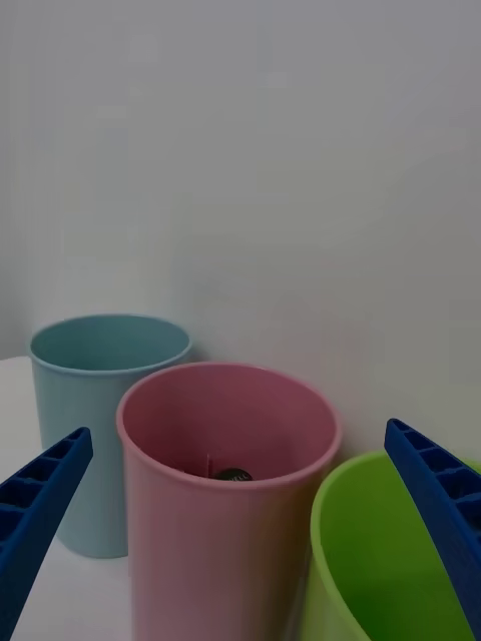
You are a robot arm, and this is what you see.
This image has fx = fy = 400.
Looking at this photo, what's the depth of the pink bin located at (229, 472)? 38 cm
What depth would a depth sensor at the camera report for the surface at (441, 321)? 27 cm
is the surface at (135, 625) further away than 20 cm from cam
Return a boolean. True
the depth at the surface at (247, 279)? 39 cm
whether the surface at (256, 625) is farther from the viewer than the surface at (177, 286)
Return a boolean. False
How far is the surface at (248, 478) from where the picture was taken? 37 cm
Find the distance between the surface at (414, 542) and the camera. 26 cm
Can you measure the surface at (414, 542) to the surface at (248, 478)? 16 cm
